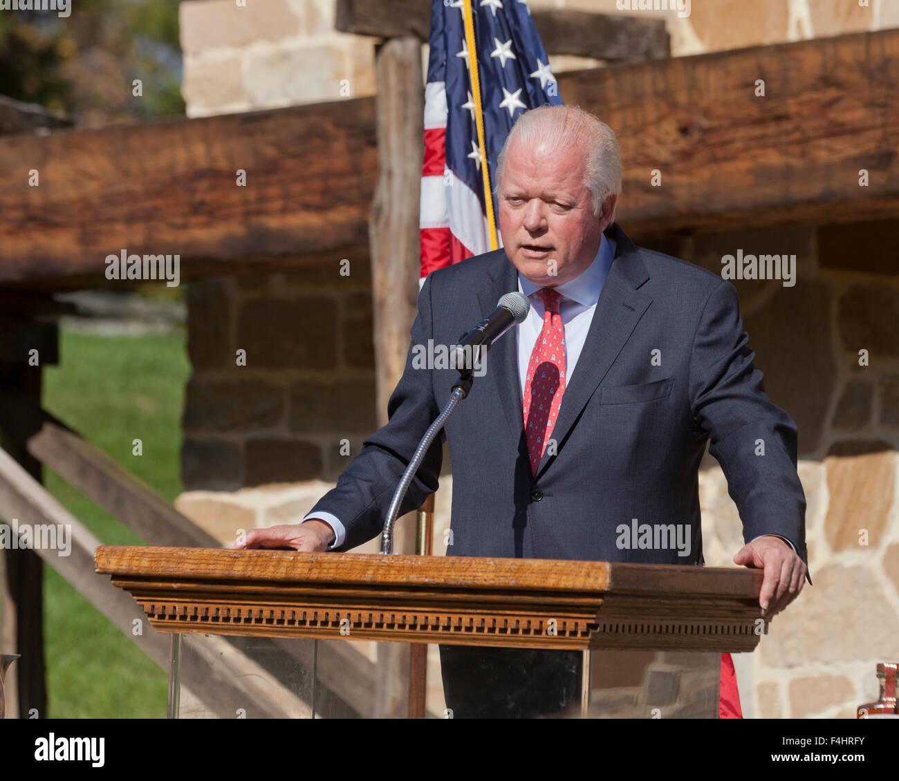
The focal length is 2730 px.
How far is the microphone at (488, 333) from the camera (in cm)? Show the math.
Opposite edges: (452, 368), (525, 295)
True span across the view ≈ 16.8 cm
Apparent span = √((525 - 452)² + (368 - 295)²) = 103 px
Depth = focal length × true span / apparent span = 2730 × 16.8 / 103 = 445.3 cm
